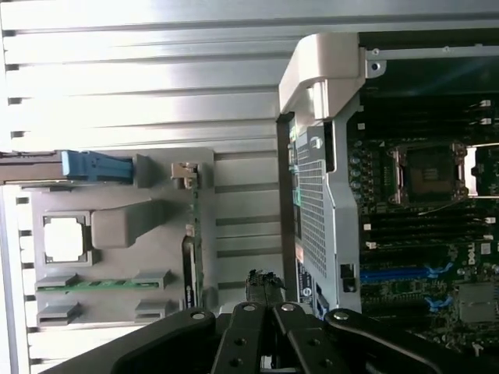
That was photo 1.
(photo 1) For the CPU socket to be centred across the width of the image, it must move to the left.
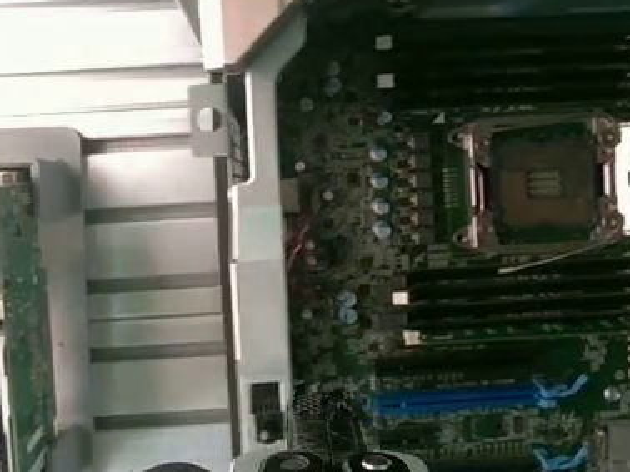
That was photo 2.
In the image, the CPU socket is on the right.
